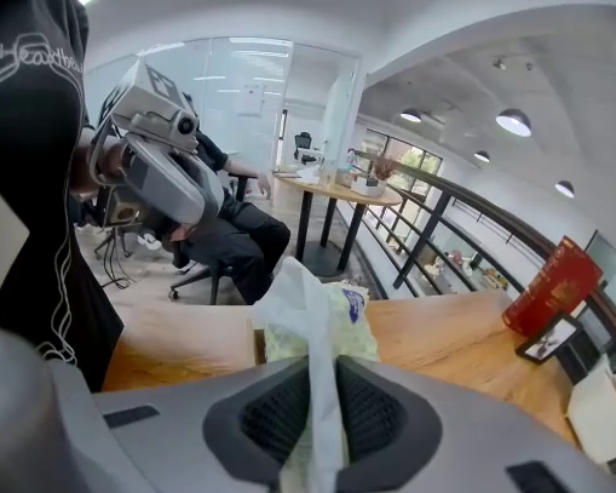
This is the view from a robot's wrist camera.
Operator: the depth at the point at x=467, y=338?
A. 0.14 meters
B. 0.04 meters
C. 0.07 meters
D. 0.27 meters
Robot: D. 0.27 meters
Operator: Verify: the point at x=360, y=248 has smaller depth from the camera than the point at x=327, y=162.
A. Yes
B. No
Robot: B. No
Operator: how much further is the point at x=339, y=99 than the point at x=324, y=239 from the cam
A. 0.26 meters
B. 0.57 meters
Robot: B. 0.57 meters
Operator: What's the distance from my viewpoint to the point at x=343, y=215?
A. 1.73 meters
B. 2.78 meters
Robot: B. 2.78 meters
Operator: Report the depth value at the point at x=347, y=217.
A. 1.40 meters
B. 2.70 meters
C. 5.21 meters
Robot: B. 2.70 meters
